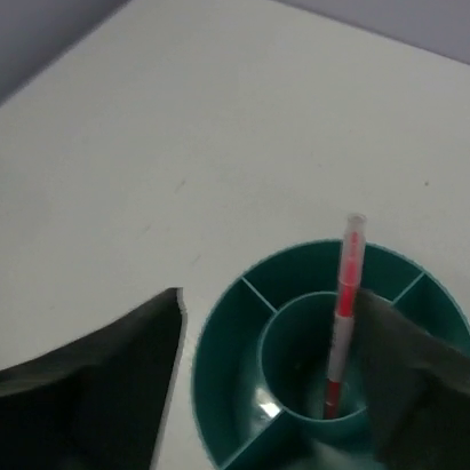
Measured along the approach axis, the fingertips are short of the organiser at 232,349 by 47mm.
Measured from the fingertips, the pink-red pen at 342,315 is 73mm away.
The side offset from the fingertips to the organiser at 232,349 works out to 27mm left.
